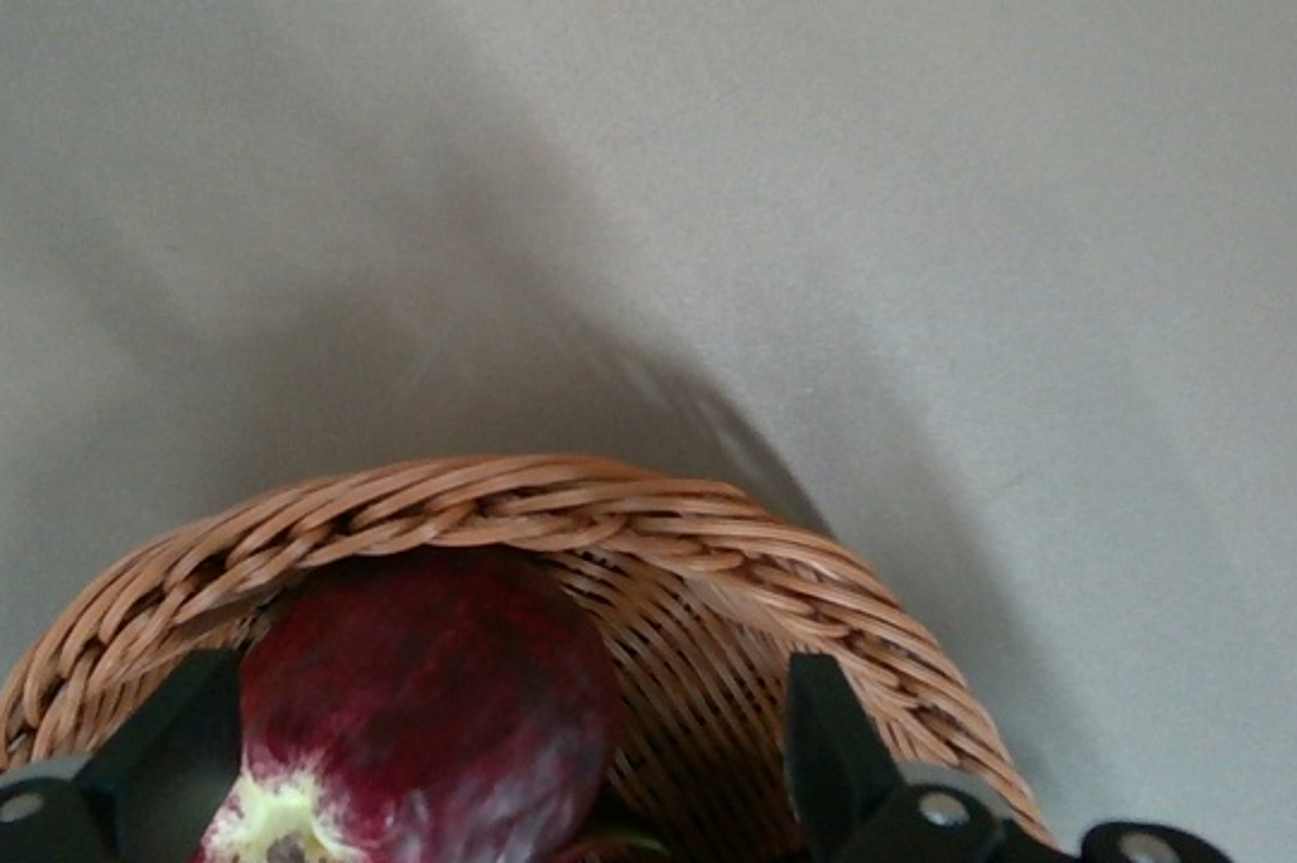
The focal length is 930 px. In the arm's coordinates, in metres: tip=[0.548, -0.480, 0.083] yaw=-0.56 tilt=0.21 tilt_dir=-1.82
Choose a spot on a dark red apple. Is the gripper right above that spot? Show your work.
Dark red apple: pixel (427, 717)
Going straight down, the gripper lands at: (511, 628)
Error right in the picture ≈ -0.017 m
Error up in the picture ≈ -0.008 m
Picture right, in the arm's axes = (cos(yaw), sin(yaw)) = (cos(-0.56), sin(-0.56)) = (0.847, -0.531)
Picture up, in the arm's axes = (-sin(yaw), cos(yaw)) = (0.531, 0.847)
Move = error right · picture right + error up · picture up = -0.017 · (0.847, -0.531) + (-0.008) · (0.531, 0.847) = (-0.019, 0.002) m
Target = tip + move = (0.548, -0.480) + (-0.019, 0.002) = (0.529, -0.478) m
Length of the move = √((-0.019)² + 0.002²) = 0.019 m
Lined up (within 0.02 m)? 0.019 < 0.02, so yes
